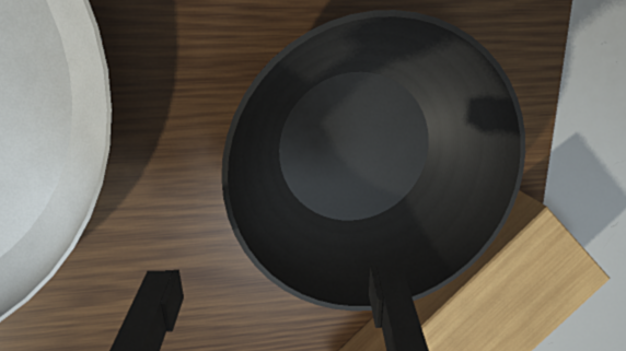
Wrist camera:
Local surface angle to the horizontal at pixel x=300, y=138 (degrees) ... 0°
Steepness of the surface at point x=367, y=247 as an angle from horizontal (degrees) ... 47°
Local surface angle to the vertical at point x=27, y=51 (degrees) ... 90°
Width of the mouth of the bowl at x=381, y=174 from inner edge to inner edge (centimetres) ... 10.9 centimetres
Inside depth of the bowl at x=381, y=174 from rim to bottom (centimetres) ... 3.3 centimetres
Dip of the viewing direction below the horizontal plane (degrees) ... 68°
